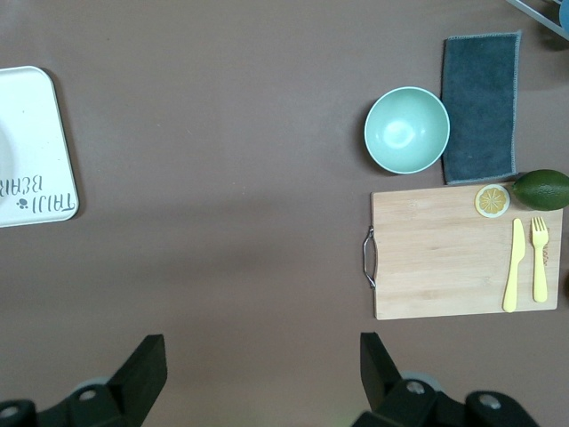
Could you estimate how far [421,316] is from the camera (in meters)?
0.63

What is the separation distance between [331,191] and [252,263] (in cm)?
19.1

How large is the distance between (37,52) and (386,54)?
22.85 inches

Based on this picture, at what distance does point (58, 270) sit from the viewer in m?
0.64

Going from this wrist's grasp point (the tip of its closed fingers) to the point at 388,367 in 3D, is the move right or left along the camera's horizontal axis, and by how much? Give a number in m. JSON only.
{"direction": "right", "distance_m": 0.046}

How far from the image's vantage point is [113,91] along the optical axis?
22.81 inches

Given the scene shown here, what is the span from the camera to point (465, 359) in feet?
2.13

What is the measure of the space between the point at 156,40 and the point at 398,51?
1.307 ft

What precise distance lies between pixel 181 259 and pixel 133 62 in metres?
0.35

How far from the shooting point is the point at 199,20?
557mm

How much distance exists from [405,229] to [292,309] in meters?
0.25

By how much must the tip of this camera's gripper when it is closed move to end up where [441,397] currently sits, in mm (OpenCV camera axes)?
(58, -4, -59)

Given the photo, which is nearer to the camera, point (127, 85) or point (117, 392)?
point (117, 392)

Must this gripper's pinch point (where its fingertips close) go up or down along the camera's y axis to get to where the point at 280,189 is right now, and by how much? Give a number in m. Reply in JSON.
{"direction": "up", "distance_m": 0.103}

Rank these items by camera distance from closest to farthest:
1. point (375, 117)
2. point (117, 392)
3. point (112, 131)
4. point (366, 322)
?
1. point (117, 392)
2. point (375, 117)
3. point (112, 131)
4. point (366, 322)

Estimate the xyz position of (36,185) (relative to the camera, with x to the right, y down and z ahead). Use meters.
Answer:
(-0.445, -0.052, 0.607)

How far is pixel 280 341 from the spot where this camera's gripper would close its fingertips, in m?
0.52

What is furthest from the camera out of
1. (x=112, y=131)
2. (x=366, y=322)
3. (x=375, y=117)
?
(x=366, y=322)

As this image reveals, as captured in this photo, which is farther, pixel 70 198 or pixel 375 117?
pixel 70 198

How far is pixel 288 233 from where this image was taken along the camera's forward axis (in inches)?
24.25

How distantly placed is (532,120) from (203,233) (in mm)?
598

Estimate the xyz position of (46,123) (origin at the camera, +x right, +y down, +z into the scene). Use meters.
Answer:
(-0.414, -0.158, 0.588)

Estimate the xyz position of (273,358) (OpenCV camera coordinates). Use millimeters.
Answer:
(-25, 277, 659)

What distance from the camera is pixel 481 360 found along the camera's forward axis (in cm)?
64.9

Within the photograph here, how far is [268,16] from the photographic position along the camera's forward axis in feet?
1.82

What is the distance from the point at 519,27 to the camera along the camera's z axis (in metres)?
0.55

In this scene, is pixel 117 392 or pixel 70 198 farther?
pixel 70 198
